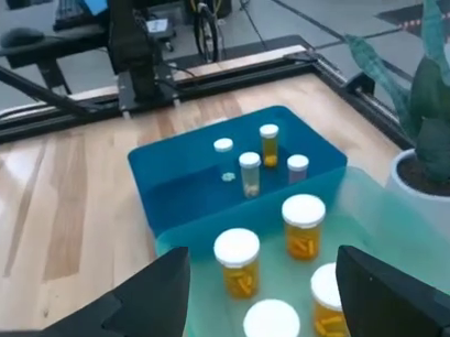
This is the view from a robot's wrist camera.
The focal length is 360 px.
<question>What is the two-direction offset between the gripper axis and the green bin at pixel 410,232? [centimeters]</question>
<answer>18.5 cm to the right; 10.8 cm down</answer>
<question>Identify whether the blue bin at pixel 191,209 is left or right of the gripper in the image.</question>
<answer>left</answer>
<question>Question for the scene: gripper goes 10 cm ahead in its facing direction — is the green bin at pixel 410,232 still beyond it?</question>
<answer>yes</answer>
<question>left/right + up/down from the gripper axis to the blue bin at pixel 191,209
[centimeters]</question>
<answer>6.2 cm to the left; 13.3 cm down</answer>
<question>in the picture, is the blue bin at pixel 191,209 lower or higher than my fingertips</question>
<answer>higher</answer>
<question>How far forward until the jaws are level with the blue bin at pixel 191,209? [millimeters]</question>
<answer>375 mm</answer>
